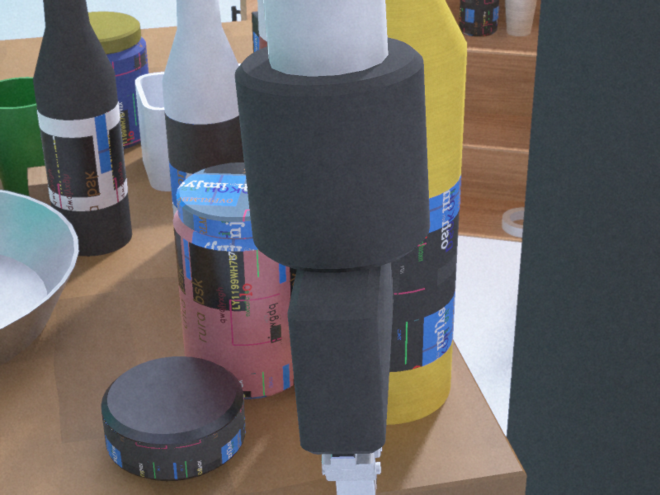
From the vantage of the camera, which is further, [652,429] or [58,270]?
[652,429]

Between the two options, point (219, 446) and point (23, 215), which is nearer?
point (219, 446)

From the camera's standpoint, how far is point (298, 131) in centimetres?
40.3

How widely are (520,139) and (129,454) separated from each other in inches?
86.69

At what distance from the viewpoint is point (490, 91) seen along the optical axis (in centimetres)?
288.6

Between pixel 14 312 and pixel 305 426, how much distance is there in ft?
1.558

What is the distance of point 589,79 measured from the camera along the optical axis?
4.471 ft

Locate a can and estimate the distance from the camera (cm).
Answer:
(173, 418), 68.8 cm

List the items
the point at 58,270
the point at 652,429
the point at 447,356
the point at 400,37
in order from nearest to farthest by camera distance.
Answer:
1. the point at 400,37
2. the point at 447,356
3. the point at 58,270
4. the point at 652,429

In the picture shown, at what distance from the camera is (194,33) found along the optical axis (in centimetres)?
83.7

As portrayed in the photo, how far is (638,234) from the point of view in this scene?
50.50 inches

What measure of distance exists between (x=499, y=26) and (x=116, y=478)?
2231mm

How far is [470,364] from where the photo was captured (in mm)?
2409

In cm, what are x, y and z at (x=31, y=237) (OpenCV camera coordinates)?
(-22.8, -0.8, 90.4)

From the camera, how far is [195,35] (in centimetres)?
83.8

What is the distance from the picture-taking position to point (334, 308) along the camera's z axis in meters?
0.405

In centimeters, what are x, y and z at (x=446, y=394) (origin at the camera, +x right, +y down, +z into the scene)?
(7.5, 9.4, 75.7)

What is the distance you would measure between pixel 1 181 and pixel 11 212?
13.1 centimetres
